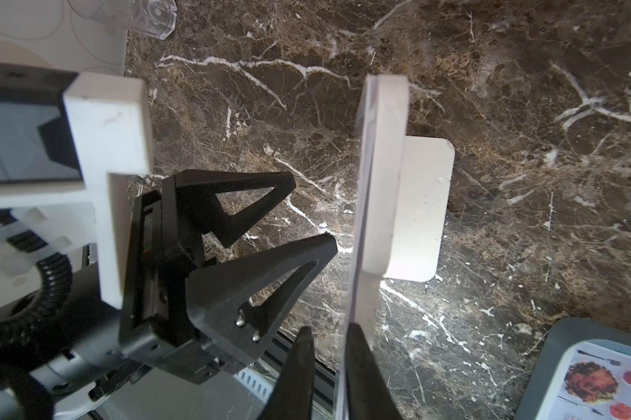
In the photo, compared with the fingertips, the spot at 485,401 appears lower.
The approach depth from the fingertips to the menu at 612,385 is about 7.5 centimeters.
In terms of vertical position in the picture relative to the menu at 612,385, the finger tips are further up.
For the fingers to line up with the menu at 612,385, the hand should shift 26.6 centimeters right.
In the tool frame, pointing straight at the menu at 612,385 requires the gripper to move down.
